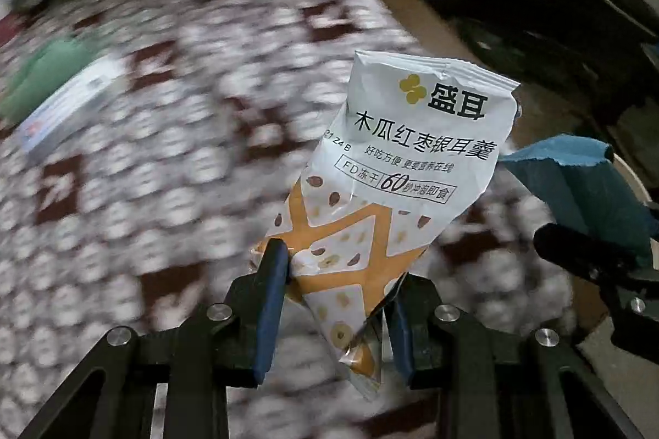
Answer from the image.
Planning a pinch grasp: is the white wrapper at <408, 174> narrower than the 2 cm finger gap? Write 1 for yes and 0 for no.
Answer: 0
